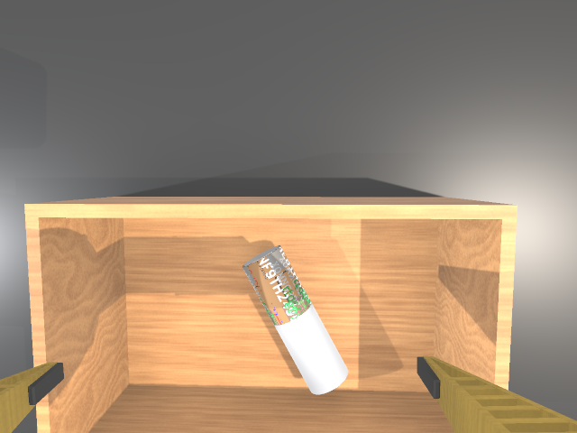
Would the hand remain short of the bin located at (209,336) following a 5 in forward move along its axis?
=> No
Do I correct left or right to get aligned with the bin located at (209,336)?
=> left
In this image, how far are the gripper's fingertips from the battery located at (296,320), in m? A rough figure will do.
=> 0.06
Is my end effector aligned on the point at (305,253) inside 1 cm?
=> No
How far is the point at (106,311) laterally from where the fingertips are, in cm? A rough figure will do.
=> 7 to the left
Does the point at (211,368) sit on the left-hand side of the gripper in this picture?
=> Yes
